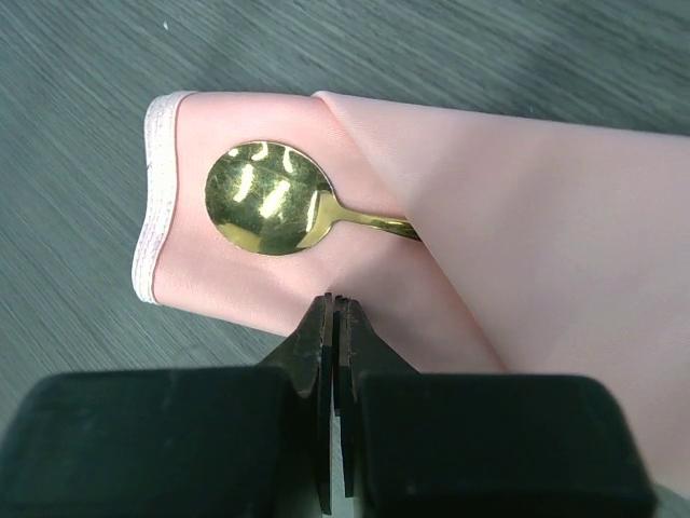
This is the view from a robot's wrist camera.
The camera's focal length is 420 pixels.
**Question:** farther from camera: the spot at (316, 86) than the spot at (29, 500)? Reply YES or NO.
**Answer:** YES

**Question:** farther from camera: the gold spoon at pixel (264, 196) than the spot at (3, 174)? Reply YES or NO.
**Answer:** NO

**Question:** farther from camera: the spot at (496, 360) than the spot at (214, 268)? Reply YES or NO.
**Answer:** NO

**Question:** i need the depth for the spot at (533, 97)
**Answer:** 12.1 cm

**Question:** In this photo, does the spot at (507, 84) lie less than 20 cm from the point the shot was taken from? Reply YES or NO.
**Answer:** YES

